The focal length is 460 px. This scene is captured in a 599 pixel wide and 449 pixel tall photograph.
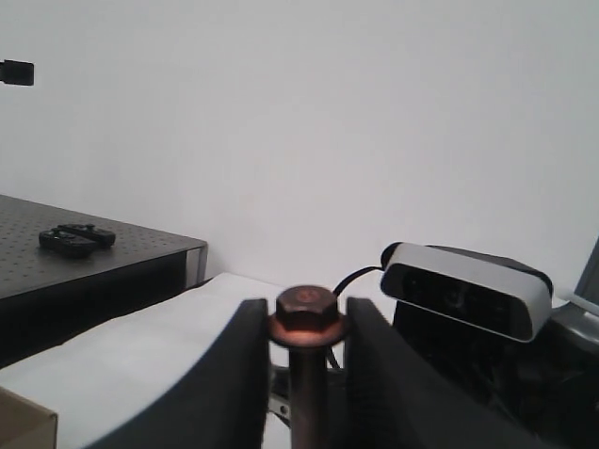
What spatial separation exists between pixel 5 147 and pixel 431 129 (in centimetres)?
97.6

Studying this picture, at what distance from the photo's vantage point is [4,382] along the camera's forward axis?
46.4 centimetres

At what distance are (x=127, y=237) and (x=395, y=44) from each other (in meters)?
0.581

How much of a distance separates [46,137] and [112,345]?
0.680m

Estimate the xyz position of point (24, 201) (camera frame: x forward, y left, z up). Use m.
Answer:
(1.057, 0.620, 0.052)

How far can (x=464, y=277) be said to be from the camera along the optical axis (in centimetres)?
21.0

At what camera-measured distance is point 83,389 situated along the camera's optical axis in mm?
471

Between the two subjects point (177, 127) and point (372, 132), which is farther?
point (177, 127)

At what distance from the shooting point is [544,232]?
0.688 m

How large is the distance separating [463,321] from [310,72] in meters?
0.648

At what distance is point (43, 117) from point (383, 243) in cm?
80.4

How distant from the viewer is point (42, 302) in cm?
58.0

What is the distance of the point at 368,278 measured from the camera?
2.613ft

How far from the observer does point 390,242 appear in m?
0.777

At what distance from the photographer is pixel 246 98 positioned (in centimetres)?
84.1

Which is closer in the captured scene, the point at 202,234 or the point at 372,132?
the point at 372,132

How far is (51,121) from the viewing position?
1032mm

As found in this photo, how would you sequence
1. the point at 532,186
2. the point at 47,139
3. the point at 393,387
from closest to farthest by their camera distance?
the point at 393,387 < the point at 532,186 < the point at 47,139

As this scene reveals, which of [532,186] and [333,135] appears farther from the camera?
[333,135]

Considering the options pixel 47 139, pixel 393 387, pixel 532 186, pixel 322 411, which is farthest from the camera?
pixel 47 139

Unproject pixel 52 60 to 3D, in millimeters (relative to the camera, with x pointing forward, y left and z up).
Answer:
(1006, 536, 356)

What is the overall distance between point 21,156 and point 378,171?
84.1 centimetres

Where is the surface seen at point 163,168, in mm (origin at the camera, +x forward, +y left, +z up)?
(933, 274, 114)
